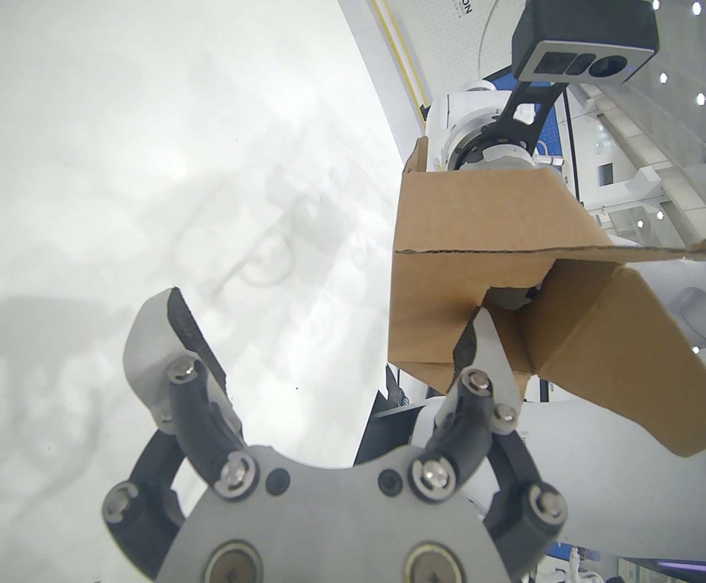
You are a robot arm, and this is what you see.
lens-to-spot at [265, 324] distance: 0.284 m
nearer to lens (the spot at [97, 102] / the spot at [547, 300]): The spot at [547, 300]
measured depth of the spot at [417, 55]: 2.264 m
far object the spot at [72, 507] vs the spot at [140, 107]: The spot at [140, 107]
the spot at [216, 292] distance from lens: 0.243 m
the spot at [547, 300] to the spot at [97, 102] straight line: 0.322 m
